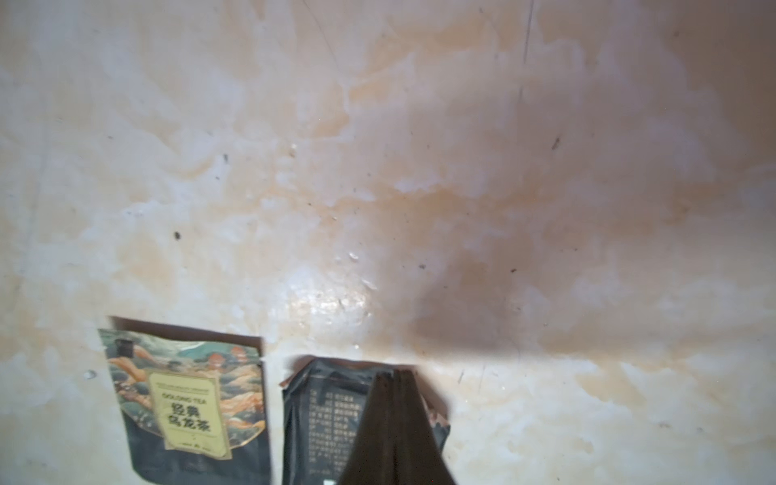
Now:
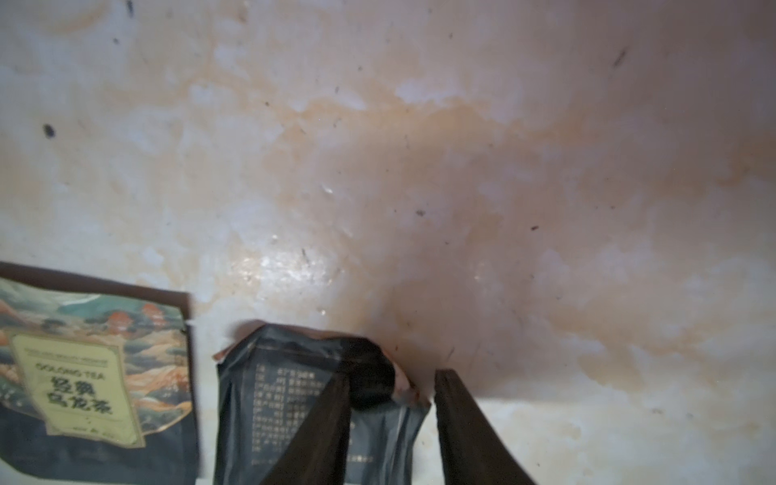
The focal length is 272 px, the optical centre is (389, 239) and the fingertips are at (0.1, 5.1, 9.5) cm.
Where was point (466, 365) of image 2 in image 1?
[476, 385]
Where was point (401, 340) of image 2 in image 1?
[419, 366]
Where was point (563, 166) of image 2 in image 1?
[528, 223]
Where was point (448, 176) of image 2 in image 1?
[439, 238]
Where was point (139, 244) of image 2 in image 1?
[229, 303]
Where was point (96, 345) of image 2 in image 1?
[201, 378]
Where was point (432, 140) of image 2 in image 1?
[424, 215]
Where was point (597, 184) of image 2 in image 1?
[559, 233]
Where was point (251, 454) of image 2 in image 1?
[309, 464]
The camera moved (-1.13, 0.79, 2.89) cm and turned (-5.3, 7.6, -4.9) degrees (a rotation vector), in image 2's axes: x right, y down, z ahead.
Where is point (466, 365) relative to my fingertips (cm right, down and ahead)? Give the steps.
In image 1: (476, 385)
Lens distortion: small
With the camera's turn undone = (476, 385) rotated by (5.3, -7.6, 4.9) degrees = (424, 355)
Disparity in x = 424 - 466 = -42 px
Pixels from centre = 424 - 389 = 35 px
Depth = (focal length · move right - pixels from centre · move ahead) / disparity = (272 · (-1.13) - 35 · 2.89) / (-42) = (-307.36 - 101.15) / (-42) = -408.51 / (-42) = 9.7 cm
Right of the camera ≈ 2.8 cm
Down from the camera ≈ 4.2 cm
From the fingertips = (right, down, depth) - fingertips = (2.8, 4.2, 9.7) - (0.1, 5.1, 9.5) = (2.7, -0.9, 0.2) cm
If I closed now, would that point be between the fingertips? maybe
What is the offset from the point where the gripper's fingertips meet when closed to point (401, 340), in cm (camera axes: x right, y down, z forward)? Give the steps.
In image 1: (419, 366)
Lens distortion: small
With the camera's turn undone = (419, 366) rotated by (5.3, -7.6, 4.9) degrees = (373, 337)
Disparity in x = 373 - 401 = -28 px
Pixels from centre = 373 - 389 = -16 px
Depth = (focal length · move right - pixels from centre · move ahead) / disparity = (272 · (-1.13) - (-16) · 2.89) / (-28) = (-307.36 - (-46.24)) / (-28) = -261.12 / (-28) = 9.3 cm
Right of the camera ≈ 0.4 cm
Down from the camera ≈ 3.2 cm
From the fingertips = (right, down, depth) - fingertips = (0.4, 3.2, 9.3) - (0.1, 5.1, 9.5) = (0.3, -1.9, -0.2) cm
If I closed now, would that point be between the fingertips? maybe
